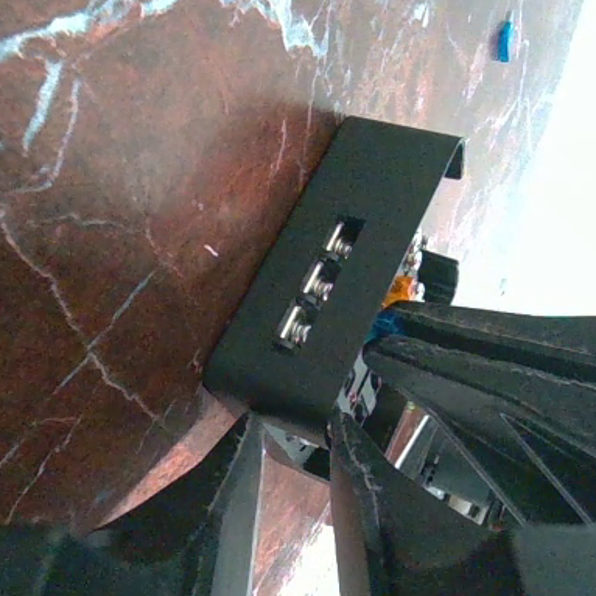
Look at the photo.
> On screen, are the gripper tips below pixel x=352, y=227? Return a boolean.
true
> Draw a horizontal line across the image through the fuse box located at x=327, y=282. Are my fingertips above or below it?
below
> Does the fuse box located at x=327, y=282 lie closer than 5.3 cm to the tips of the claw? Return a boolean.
true
